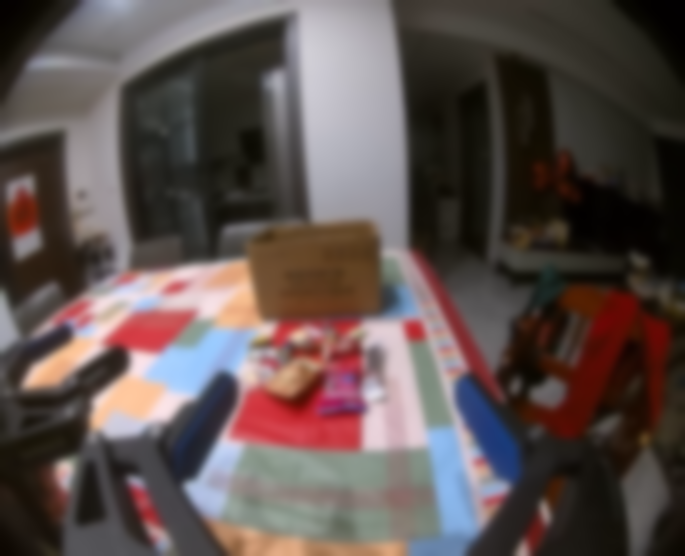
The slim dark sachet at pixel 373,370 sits 13.1 inches from the camera.
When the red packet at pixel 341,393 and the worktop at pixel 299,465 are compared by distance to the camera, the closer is the worktop.
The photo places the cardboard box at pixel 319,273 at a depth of 17.5 inches.
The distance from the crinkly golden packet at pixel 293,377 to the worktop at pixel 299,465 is 4.4 inches.
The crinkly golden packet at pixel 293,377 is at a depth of 12.2 inches.
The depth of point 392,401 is 11.9 inches.
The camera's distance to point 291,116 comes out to 50.2 inches.
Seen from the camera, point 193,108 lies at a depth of 49.9 inches.
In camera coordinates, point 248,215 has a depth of 135.8 inches.
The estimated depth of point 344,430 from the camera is 10.6 inches.
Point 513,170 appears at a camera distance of 75.8 inches.
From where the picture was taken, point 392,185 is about 56.8 inches away.
